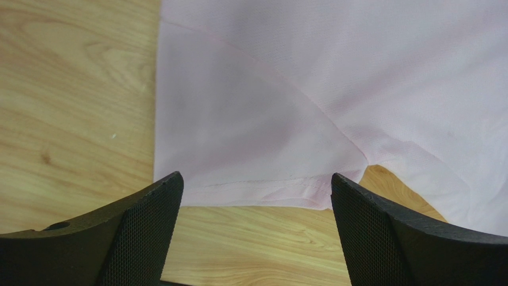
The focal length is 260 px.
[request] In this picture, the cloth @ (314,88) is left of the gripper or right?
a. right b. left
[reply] a.
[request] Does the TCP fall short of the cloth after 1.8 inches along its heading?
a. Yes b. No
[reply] a.
